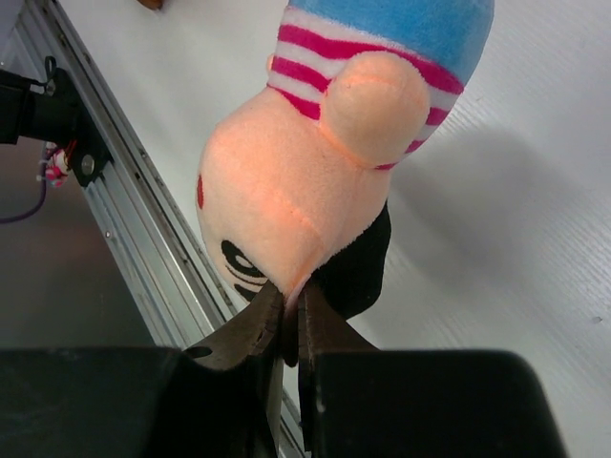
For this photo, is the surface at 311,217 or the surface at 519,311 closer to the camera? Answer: surface at 311,217
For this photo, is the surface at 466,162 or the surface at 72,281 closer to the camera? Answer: surface at 466,162
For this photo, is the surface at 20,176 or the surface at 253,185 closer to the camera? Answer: surface at 253,185
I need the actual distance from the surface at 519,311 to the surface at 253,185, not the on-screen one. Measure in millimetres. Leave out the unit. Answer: 219
